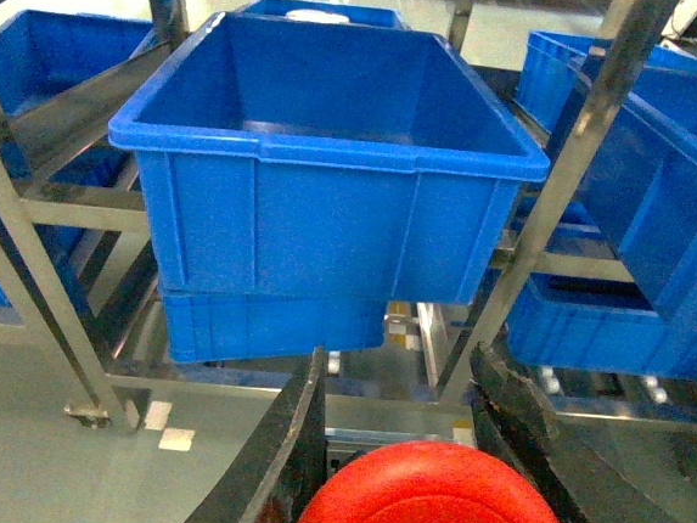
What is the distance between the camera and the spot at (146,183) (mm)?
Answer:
Somewhere near 398 millimetres.
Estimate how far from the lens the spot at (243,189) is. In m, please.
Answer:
The spot at (243,189) sits about 0.401 metres away.
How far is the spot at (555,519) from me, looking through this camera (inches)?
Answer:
Its depth is about 2.5 inches.
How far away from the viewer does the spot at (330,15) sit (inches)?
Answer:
Maybe 43.1 inches.
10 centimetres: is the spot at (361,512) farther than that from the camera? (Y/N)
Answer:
N
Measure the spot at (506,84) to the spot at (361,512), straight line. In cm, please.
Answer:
It's about 130.6 centimetres.
